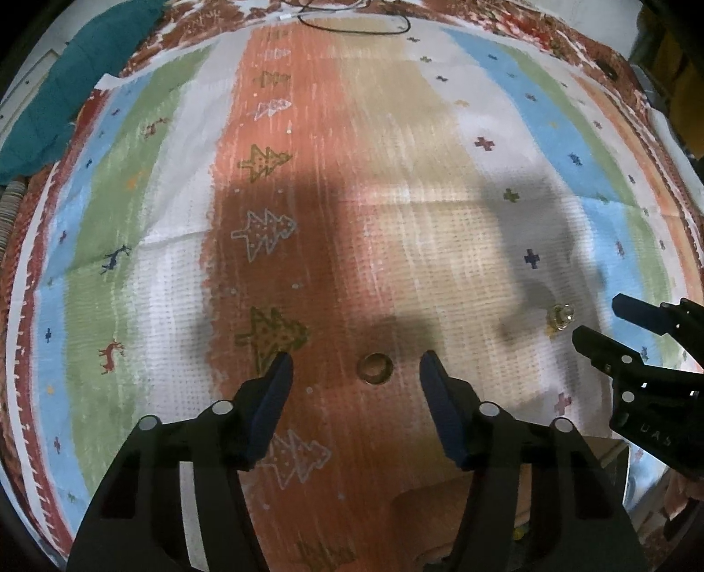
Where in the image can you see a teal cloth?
(66, 88)

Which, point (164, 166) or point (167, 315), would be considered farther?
point (164, 166)

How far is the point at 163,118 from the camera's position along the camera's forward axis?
0.200 meters

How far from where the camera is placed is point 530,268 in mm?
171

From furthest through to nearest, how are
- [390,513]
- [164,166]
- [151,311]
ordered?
1. [164,166]
2. [151,311]
3. [390,513]

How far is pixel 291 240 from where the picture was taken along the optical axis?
16.5 centimetres

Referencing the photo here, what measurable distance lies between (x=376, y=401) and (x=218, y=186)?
18.3cm

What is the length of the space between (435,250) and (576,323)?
133 millimetres

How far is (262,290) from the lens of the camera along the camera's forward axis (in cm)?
15.5

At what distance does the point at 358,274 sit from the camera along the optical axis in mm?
162

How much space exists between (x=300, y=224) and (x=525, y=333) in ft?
0.555

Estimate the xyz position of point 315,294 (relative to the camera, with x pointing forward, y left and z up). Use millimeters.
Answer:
(157, 24, -2)

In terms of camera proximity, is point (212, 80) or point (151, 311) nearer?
point (151, 311)

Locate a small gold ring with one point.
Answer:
[374, 367]

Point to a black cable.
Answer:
(352, 33)

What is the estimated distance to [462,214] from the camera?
7.06 inches

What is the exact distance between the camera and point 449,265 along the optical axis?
0.554 ft

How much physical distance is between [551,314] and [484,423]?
0.140 meters

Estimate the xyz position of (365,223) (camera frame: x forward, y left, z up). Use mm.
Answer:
(172, -6, 44)

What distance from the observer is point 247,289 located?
0.507 ft
